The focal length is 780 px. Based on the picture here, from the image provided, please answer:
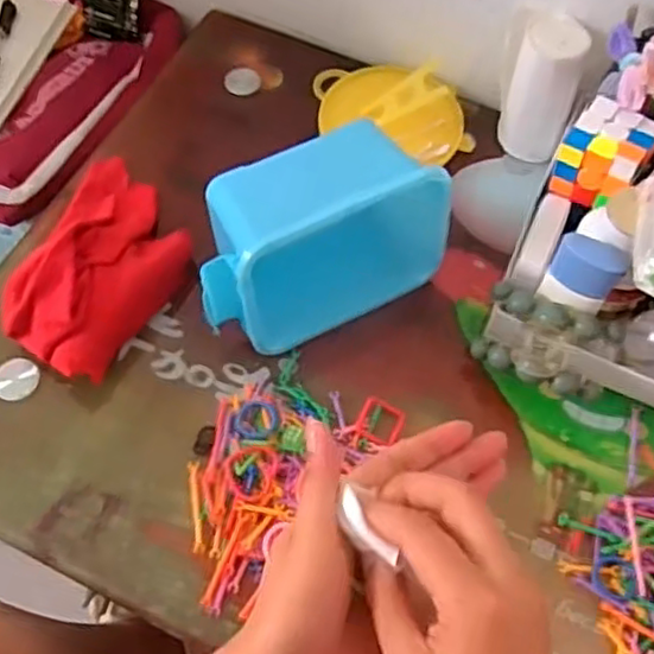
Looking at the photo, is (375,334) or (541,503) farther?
(375,334)

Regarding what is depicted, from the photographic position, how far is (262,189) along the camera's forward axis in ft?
1.81

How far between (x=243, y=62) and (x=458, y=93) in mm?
210

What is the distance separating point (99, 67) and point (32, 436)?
39.6 cm

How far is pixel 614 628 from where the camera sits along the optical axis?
51.5cm

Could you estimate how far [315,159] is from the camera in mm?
559

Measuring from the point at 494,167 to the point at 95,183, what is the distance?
1.154 feet

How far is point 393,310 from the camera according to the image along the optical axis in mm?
633

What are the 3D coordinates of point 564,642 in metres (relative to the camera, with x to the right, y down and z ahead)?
(0.155, 0.205, 0.518)

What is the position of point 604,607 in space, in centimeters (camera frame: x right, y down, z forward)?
(18.2, 18.3, 52.0)

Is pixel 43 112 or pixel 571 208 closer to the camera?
pixel 571 208

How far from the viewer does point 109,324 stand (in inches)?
22.45

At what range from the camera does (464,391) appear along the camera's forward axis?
607mm

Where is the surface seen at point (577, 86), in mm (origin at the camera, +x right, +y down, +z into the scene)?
(207, -199, 636)

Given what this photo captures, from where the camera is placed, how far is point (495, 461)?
15.73 inches

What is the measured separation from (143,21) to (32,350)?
403mm

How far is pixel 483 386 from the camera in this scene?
61.5cm

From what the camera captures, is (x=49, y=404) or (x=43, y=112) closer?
(x=49, y=404)

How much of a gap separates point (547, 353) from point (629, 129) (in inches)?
6.73

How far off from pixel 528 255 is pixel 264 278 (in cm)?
19.4

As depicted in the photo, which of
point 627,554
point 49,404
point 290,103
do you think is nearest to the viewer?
point 627,554

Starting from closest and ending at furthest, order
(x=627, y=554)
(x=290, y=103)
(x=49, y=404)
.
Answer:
1. (x=627, y=554)
2. (x=49, y=404)
3. (x=290, y=103)

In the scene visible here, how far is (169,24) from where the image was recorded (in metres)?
0.80
